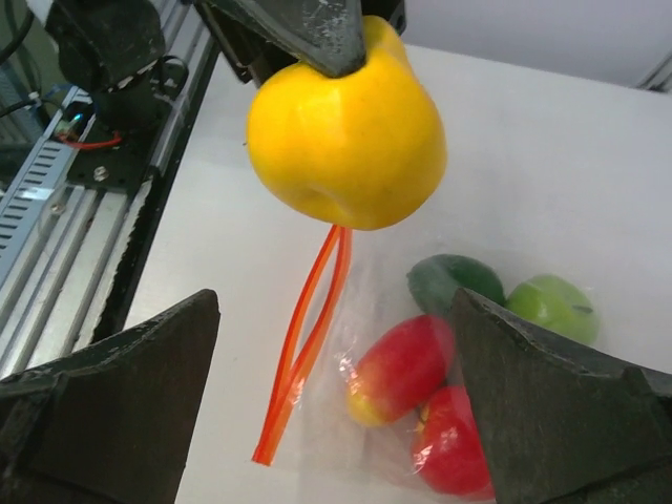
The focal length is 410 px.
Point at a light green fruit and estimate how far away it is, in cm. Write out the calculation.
Position in the image: (551, 305)
Edges: (518, 286), (598, 326)
Span in the image = √((598 - 518)² + (326 - 286)²) = 89 px
Real span ≈ 7.6 cm
Depth = focal length · real span / span in the image = 410 · 7.6 / 89 = 35.0 cm
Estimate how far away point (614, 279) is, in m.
0.457
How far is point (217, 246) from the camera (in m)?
0.407
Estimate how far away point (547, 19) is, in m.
0.637
